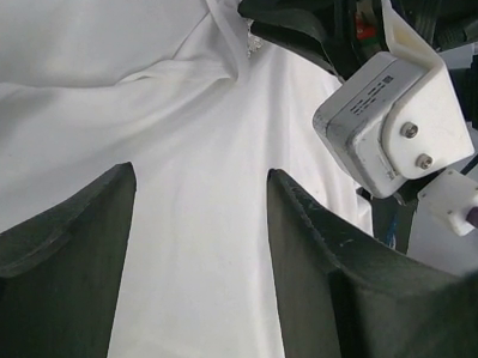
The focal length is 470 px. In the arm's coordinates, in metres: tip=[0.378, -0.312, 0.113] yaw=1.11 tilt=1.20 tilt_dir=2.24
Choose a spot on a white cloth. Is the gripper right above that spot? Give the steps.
White cloth: at (95, 58)
Going straight down, the gripper lands at: (51, 175)
Error right in the picture ~ 0.020 m
Error up in the picture ~ 0.058 m
Picture right, in the arm's axes = (cos(yaw), sin(yaw)) = (cos(1.11), sin(1.11)) = (0.445, 0.896)
Picture up, in the arm's axes = (-sin(yaw), cos(yaw)) = (-0.896, 0.445)
Move = error right * picture right + error up * picture up = 0.020 * (0.445, 0.896) + 0.058 * (-0.896, 0.445) = (-0.043, 0.044) m
Goal = tip + move = (0.378, -0.312) + (-0.043, 0.044) = (0.335, -0.268) m
Distance to move = sqrt((-0.043)**2 + 0.044**2) = 0.062 m
Lined up (within 0.02 m)? 0.062 >= 0.02, so no
